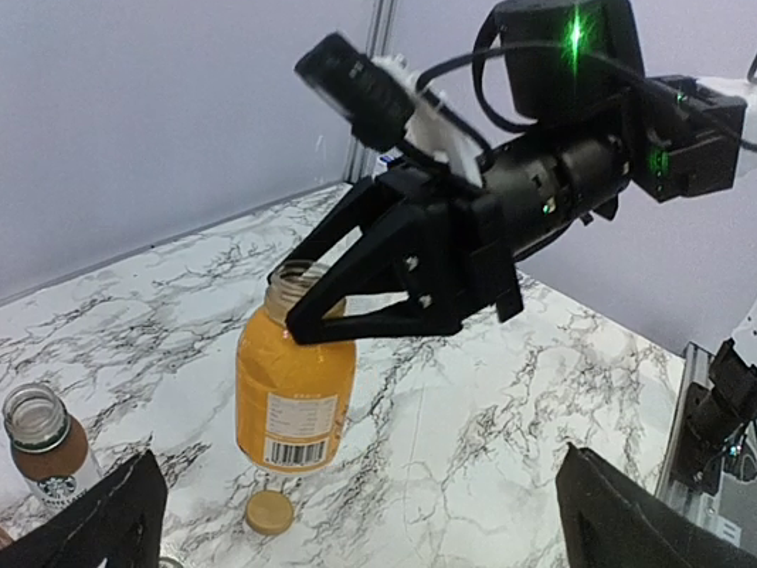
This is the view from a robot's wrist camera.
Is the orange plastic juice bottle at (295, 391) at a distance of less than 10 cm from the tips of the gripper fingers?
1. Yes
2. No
2
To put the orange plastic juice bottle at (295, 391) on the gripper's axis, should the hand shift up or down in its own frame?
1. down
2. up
1
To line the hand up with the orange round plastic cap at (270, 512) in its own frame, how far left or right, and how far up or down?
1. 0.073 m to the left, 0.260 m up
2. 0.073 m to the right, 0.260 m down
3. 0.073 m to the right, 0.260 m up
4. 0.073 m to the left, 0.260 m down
4
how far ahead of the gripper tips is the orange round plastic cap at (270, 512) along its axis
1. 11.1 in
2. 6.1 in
2
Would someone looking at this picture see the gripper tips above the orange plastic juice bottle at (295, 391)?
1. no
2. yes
1
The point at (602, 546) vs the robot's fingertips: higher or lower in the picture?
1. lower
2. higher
1
